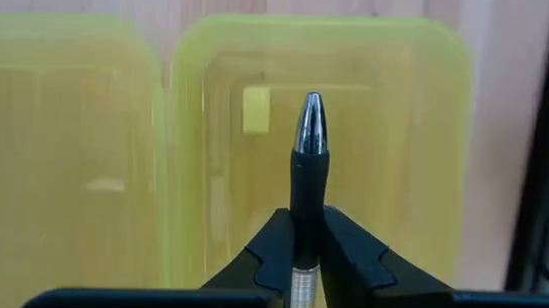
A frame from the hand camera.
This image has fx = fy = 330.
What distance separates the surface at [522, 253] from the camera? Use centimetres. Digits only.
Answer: 24
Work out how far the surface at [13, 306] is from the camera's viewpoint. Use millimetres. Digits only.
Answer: 176
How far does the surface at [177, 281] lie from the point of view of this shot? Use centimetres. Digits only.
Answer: 19
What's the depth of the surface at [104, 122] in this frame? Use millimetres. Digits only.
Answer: 178
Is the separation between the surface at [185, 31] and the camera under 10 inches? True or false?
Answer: True.
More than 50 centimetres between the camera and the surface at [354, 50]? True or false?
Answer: False.
